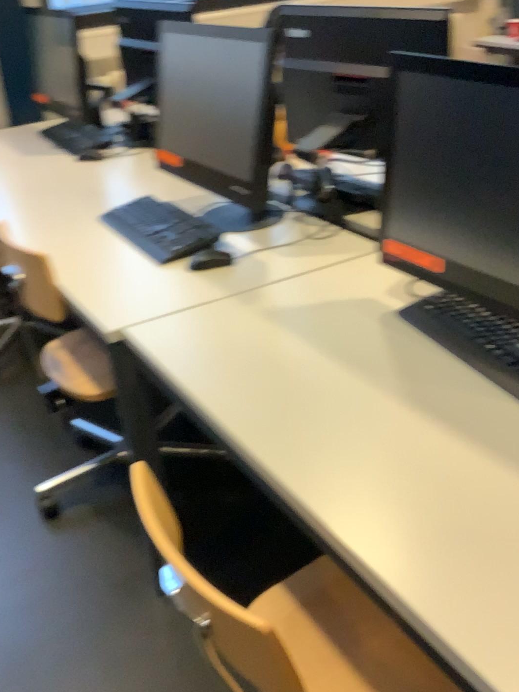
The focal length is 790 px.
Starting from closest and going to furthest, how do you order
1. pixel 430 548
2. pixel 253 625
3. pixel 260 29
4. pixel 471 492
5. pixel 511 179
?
pixel 253 625, pixel 430 548, pixel 471 492, pixel 511 179, pixel 260 29

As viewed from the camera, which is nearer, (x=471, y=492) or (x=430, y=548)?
(x=430, y=548)

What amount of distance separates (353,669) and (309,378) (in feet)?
1.52

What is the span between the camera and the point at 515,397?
124 centimetres

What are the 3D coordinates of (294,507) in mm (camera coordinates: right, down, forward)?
(47, 221, 1077)

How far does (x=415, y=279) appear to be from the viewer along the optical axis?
166 centimetres

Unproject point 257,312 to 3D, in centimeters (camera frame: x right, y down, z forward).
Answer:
(0, -7, 159)

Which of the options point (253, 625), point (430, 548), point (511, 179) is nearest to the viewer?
point (253, 625)

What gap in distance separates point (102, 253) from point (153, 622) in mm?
887

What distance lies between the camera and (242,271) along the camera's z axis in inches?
70.1

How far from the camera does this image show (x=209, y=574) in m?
1.82

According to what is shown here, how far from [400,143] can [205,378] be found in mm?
562

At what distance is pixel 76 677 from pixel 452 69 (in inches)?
56.6

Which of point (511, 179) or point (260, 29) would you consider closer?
point (511, 179)

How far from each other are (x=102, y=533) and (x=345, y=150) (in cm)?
123

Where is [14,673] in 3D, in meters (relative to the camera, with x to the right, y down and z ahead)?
(-0.54, 0.73, 1.73)

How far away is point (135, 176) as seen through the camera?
8.26 feet

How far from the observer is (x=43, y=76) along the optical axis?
11.5 feet

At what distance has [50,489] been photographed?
7.40ft

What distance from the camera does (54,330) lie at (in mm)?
3216

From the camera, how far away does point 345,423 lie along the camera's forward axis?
4.00 feet

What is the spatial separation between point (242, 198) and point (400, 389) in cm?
89

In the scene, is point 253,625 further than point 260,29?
No
